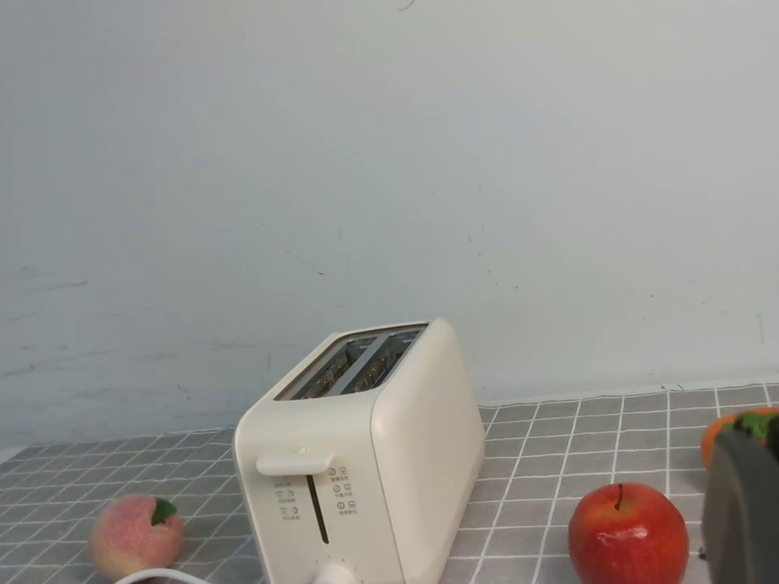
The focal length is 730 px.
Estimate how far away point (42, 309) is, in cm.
101.2
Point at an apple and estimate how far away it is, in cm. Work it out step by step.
Position in the image: (628, 532)
Edges: (568, 533), (687, 533)
Apparent size = 687 - 568 = 119 px
True size ≈ 8.0 cm
Depth = focal length · true size / apparent size = 730 · 8.0 / 119 = 49.1 cm
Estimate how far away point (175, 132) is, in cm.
86.9
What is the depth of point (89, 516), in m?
0.842
